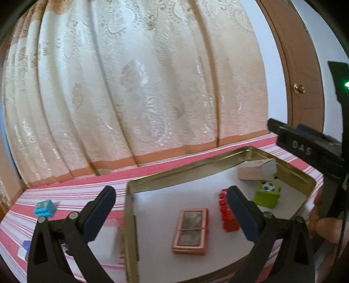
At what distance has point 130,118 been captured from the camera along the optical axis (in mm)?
355

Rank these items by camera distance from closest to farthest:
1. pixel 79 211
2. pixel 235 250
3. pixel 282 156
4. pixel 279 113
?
pixel 235 250, pixel 79 211, pixel 282 156, pixel 279 113

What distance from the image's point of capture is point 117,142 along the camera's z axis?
14.26 inches

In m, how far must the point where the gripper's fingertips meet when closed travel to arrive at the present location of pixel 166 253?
0.105

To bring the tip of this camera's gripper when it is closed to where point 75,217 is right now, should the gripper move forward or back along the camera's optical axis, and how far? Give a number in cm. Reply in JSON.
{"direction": "back", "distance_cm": 7.2}

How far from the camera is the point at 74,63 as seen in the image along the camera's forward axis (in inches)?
10.01

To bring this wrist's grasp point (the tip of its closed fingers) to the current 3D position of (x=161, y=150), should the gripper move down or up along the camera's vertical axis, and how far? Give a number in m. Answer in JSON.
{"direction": "up", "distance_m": 0.030}

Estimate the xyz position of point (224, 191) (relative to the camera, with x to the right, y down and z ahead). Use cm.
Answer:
(8.4, 6.7, 18.9)

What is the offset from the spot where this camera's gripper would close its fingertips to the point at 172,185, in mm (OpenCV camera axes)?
(4, 42, 142)

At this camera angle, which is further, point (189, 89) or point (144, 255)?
point (189, 89)

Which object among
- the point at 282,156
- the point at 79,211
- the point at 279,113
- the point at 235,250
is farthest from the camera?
the point at 279,113

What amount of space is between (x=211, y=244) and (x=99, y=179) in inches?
14.00

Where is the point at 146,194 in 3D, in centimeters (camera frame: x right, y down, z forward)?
(-4.8, 9.2, 25.5)

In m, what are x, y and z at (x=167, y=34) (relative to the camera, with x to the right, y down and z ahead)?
(-0.009, -0.335, 0.282)

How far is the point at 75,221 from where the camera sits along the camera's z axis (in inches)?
2.15

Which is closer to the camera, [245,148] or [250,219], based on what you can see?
[250,219]

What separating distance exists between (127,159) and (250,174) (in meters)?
0.332

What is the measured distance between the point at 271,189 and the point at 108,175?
1.378 ft

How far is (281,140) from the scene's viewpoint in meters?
0.094

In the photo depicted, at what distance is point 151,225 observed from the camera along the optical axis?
18.7cm

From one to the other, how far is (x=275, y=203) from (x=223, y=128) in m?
0.292

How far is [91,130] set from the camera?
34.8 centimetres

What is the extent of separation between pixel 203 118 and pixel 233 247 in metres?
0.341

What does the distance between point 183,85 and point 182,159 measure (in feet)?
0.716

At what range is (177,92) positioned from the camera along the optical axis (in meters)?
0.355

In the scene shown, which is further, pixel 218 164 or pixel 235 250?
pixel 218 164

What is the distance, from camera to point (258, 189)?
166mm
